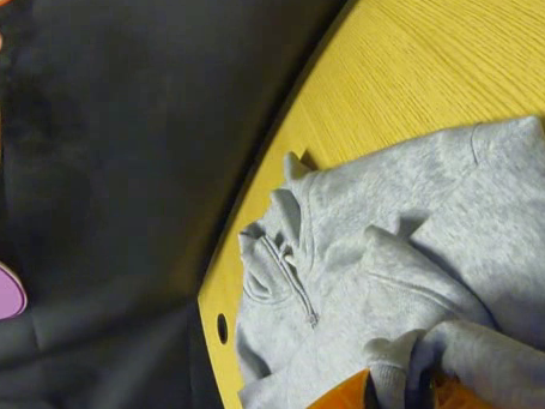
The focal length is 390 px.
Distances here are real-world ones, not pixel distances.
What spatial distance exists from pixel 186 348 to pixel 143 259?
0.283 metres

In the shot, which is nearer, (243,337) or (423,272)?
(423,272)

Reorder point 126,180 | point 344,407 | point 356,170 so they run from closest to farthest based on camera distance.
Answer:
point 344,407 < point 356,170 < point 126,180

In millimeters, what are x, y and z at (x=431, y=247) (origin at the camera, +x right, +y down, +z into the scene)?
(77, 24, 176)

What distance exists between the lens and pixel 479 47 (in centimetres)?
20.1

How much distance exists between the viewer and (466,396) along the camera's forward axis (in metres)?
0.096

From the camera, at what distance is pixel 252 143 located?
464mm

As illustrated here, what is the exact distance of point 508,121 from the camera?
158 mm

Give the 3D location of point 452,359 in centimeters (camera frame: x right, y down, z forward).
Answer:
(5.8, 6.1, 11.1)

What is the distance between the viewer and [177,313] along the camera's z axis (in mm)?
668

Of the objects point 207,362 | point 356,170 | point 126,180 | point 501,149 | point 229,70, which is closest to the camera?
point 501,149

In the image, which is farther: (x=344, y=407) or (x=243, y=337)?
(x=243, y=337)

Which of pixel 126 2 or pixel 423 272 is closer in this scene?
pixel 423 272

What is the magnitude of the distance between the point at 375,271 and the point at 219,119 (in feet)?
0.964

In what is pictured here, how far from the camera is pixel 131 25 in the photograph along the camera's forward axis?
314mm

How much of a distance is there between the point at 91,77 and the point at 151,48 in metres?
0.072

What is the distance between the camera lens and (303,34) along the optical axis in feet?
1.178

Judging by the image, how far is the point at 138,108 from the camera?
0.386 meters

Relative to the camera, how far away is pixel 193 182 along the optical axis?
48.4 centimetres

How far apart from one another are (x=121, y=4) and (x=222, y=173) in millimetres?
267

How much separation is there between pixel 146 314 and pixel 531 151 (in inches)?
25.56

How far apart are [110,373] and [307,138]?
630 mm

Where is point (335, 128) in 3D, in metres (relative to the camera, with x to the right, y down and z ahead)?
(0.056, -0.078, 0.344)
